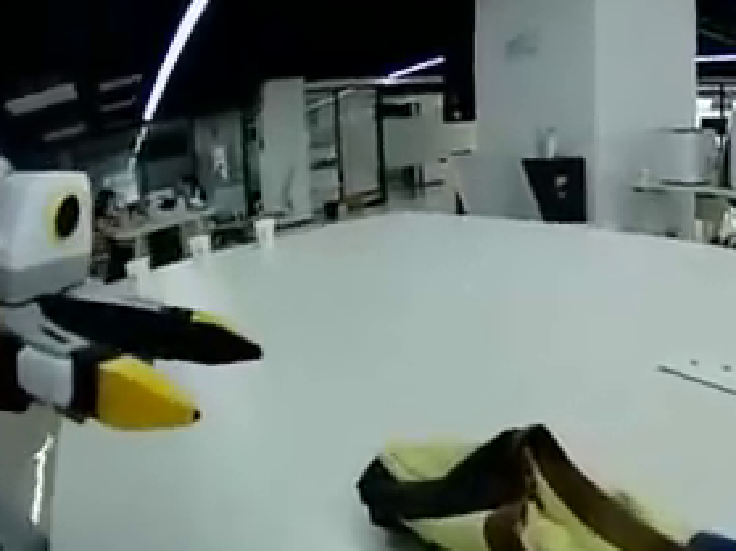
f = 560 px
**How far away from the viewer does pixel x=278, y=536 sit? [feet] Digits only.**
1.1

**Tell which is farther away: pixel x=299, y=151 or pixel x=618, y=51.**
pixel x=299, y=151

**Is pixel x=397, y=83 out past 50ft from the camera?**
no

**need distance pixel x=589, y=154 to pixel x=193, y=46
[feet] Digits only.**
15.6

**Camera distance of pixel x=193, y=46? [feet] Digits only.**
18.6

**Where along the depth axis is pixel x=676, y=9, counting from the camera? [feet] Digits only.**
9.4

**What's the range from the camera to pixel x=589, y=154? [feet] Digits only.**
9.0

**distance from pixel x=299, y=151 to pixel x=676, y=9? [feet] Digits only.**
15.3

